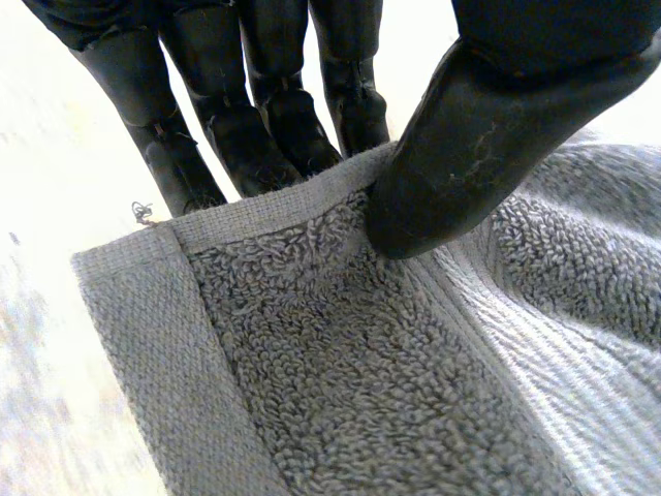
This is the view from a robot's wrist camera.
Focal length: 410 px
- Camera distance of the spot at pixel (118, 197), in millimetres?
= 462
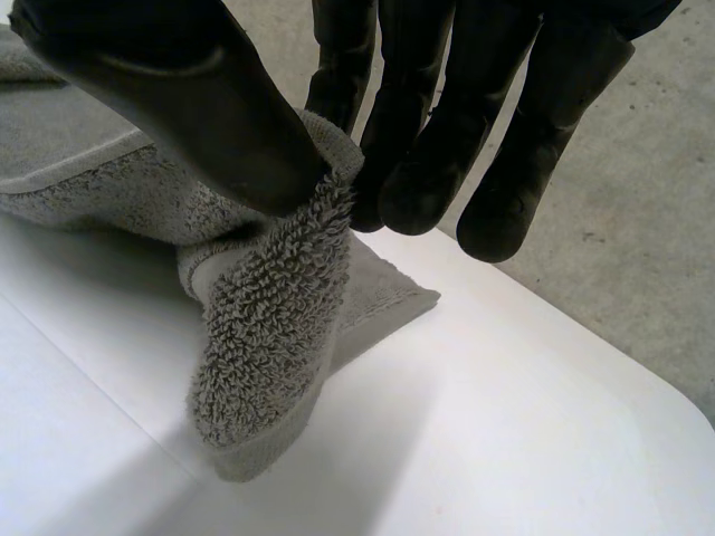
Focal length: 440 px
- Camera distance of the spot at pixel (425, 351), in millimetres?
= 377
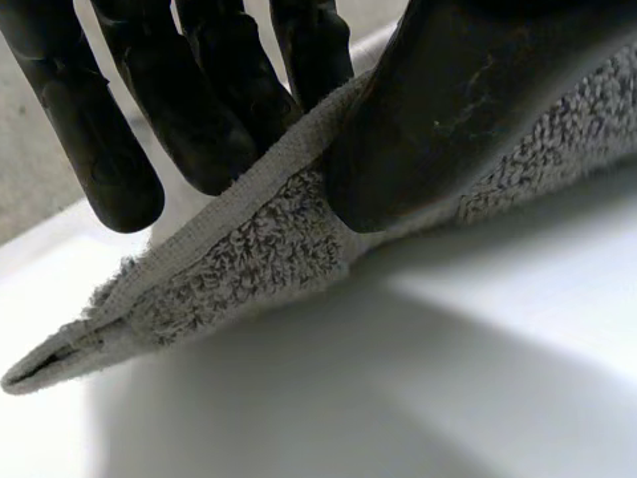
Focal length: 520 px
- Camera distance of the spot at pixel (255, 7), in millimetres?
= 562
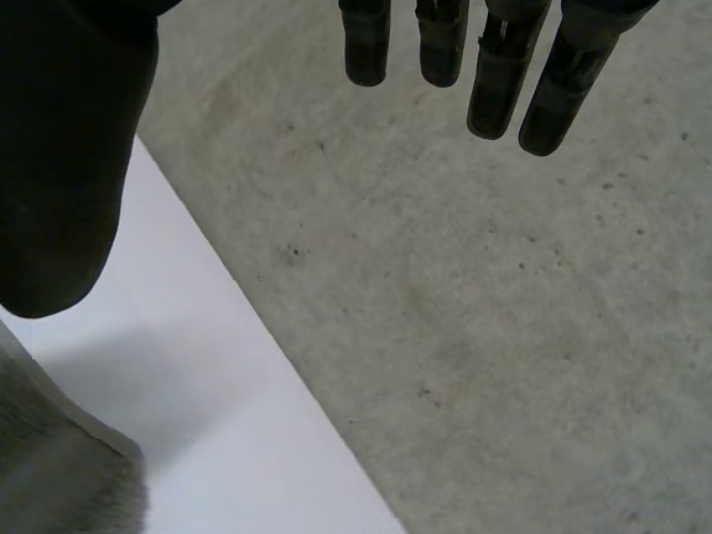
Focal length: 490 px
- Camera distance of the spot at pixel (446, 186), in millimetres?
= 489
